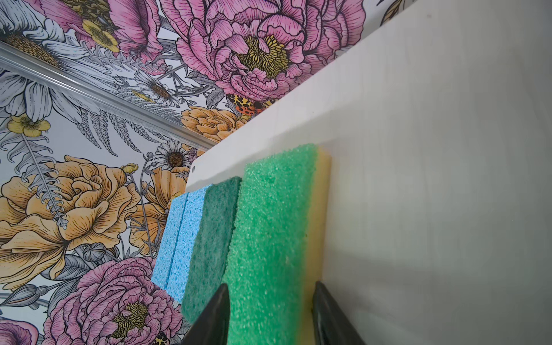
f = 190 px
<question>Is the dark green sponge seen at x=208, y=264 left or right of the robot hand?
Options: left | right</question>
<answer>left</answer>
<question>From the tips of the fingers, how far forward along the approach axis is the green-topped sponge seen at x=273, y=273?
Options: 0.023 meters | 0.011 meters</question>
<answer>0.011 meters</answer>
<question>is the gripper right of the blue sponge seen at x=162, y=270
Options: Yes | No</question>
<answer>Yes</answer>
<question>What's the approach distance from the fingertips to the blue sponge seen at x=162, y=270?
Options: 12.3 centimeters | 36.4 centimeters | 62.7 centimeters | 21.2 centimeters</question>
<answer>12.3 centimeters</answer>
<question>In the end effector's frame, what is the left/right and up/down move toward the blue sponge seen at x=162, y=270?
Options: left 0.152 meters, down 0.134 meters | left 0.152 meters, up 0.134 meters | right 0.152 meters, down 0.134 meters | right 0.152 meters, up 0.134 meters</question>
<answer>left 0.152 meters, down 0.134 meters</answer>
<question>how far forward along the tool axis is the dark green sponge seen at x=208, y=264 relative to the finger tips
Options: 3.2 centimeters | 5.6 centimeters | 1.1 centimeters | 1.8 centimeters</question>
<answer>5.6 centimeters</answer>
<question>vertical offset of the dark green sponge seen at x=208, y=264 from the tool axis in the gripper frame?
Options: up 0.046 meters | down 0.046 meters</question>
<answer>down 0.046 meters</answer>
